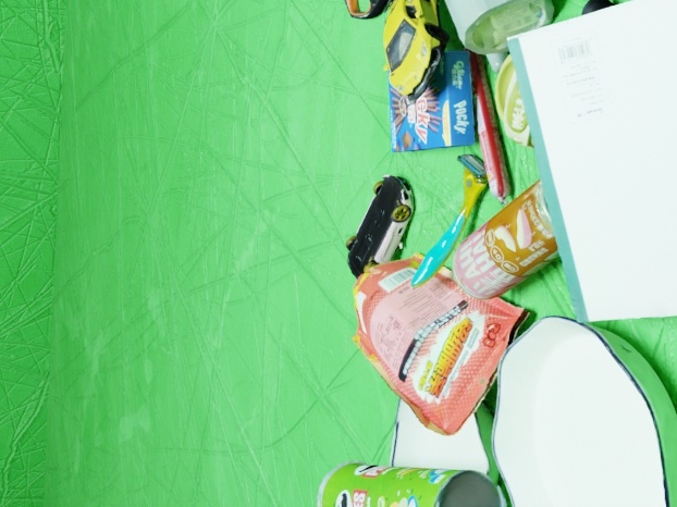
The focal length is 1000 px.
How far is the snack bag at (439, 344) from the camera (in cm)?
90.9
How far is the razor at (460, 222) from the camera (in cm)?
90.8
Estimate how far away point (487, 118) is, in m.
0.873
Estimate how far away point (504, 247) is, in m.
0.779
